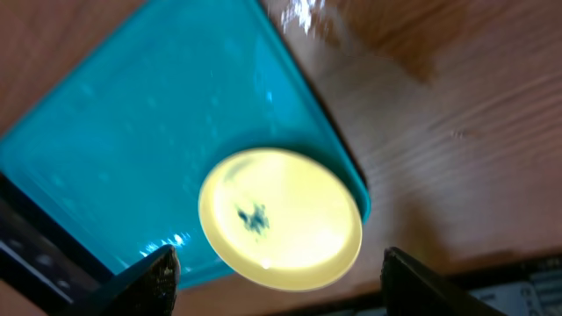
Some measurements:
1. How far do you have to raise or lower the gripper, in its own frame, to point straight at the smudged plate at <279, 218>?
134 millimeters down
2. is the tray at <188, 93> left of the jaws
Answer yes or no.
Yes
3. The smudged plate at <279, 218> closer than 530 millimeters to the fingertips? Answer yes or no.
Yes
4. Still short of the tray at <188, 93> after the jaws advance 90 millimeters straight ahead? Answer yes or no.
Yes
